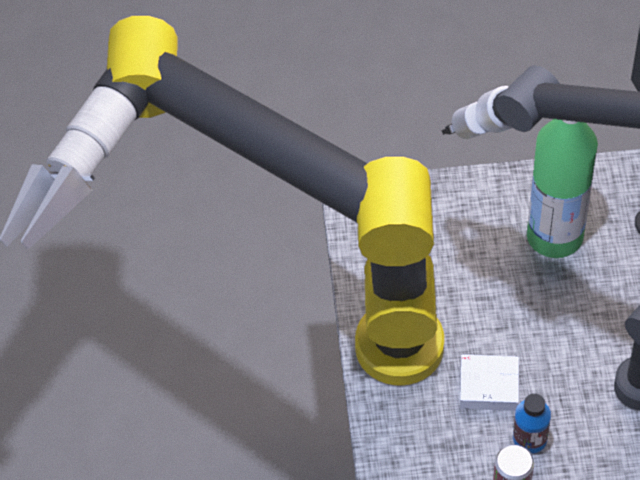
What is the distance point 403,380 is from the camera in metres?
2.81

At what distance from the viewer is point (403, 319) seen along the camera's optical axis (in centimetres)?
269.4

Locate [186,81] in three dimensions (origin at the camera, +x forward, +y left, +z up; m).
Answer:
(2.696, 0.186, 0.221)

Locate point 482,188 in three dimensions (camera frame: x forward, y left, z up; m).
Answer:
(3.023, -0.254, 0.081)

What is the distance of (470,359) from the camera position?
2817 millimetres

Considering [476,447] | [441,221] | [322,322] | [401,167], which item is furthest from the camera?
[322,322]

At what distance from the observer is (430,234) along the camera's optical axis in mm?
2523

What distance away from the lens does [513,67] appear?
405.7 cm

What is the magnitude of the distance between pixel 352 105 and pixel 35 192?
1.43m

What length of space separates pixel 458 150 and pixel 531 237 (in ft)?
3.32

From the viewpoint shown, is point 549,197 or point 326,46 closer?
point 549,197

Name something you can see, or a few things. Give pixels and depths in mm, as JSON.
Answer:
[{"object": "box", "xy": [489, 382], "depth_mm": 2794}]

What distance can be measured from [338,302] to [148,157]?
3.725 feet

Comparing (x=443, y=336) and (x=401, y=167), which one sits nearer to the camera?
(x=401, y=167)

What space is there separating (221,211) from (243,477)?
59.9 centimetres

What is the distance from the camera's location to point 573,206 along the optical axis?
283.7 centimetres

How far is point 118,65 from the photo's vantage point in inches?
107.12

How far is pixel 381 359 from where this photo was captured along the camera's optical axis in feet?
9.22
